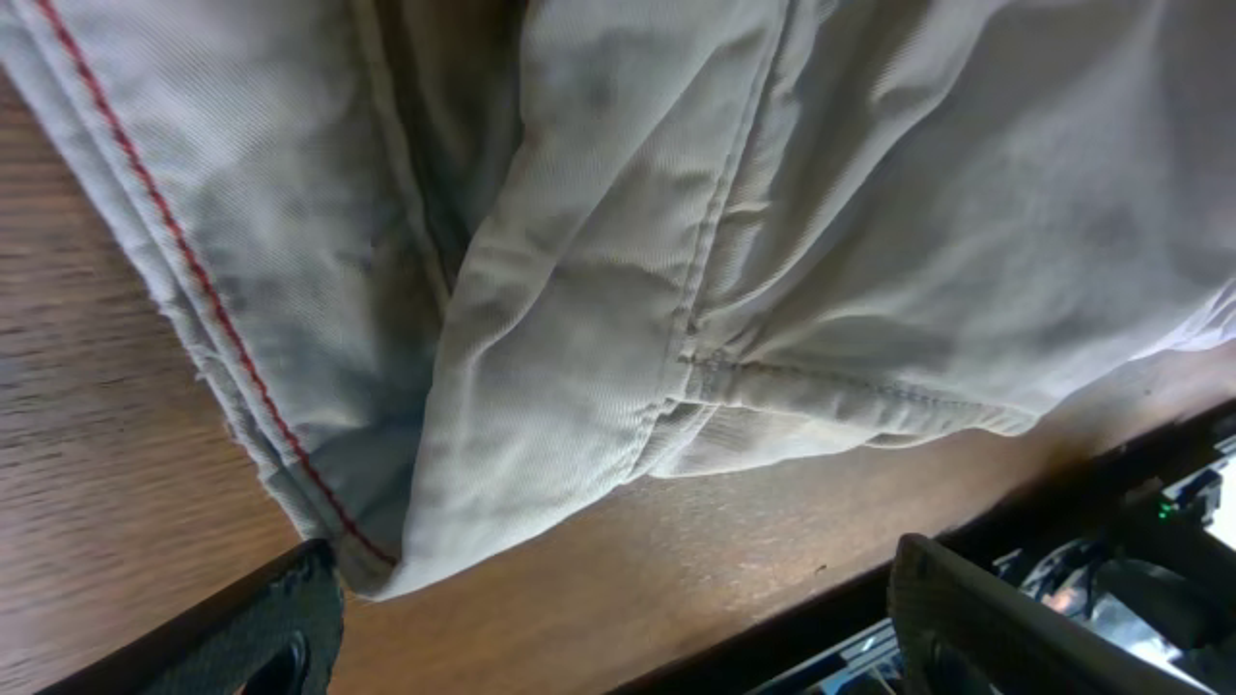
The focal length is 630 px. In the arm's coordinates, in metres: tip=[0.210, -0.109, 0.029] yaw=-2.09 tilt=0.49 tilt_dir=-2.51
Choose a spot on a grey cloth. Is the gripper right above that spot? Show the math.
Grey cloth: pixel (804, 228)
Where the gripper would land: (549, 446)
Error right in the image: about 0.053 m
Error up in the image: about 0.032 m
Image right, in the arm's axes = (cos(yaw), sin(yaw)) = (cos(-2.09), sin(-2.09)) = (-0.496, -0.868)
Image up, in the arm's axes = (-sin(yaw), cos(yaw)) = (0.868, -0.496)
Move = error right * image right + error up * image up = 0.053 * (-0.496, -0.868) + 0.032 * (0.868, -0.496) = (0.001, -0.062) m
Goal = tip + move = (0.210, -0.109) + (0.001, -0.062) = (0.211, -0.171) m
Distance to move = sqrt(0.001^2 + (-0.062)^2) = 0.062 m
Lined up (within 0.02 m)? 0.062 >= 0.02, so no
